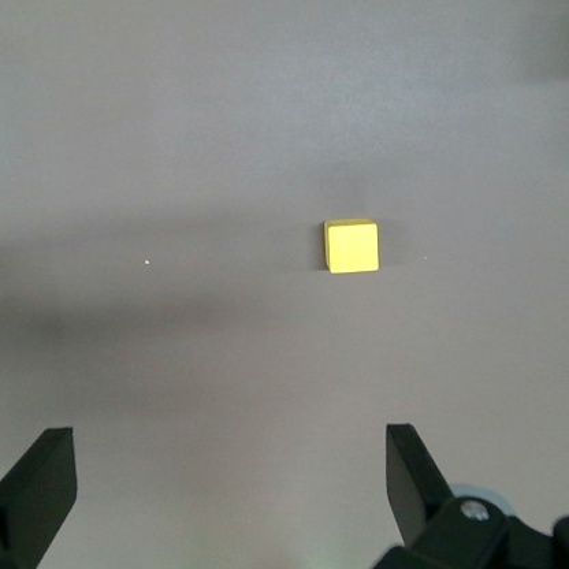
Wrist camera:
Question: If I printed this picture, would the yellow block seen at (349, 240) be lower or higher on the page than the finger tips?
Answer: The yellow block seen at (349, 240) is higher in the picture.

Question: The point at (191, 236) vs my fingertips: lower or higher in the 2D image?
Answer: The point at (191, 236) is higher in the 2D image.

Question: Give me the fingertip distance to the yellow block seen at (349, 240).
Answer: Around 40 centimetres, I'd say.

